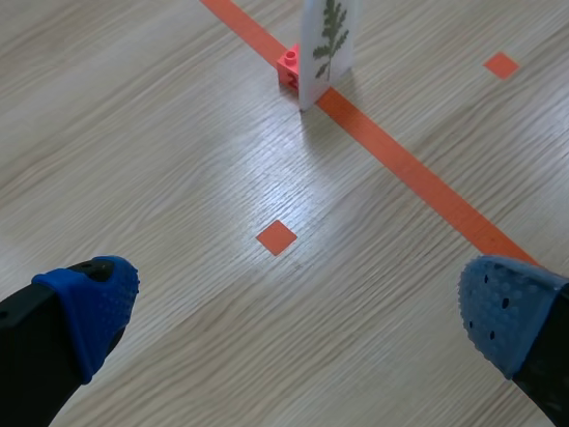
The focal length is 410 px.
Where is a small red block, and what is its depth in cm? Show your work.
Location: (287, 62)
Edges: (288, 50), (288, 87)
Size in pixels = 87 - 50 = 37 px
Actual size ≈ 2.6 cm
Depth = focal length * actual size / size in pixels = 410 * 2.6 / 37 = 28.8 cm
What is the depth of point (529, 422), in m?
0.222
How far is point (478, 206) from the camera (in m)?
0.266
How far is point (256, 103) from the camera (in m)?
0.315
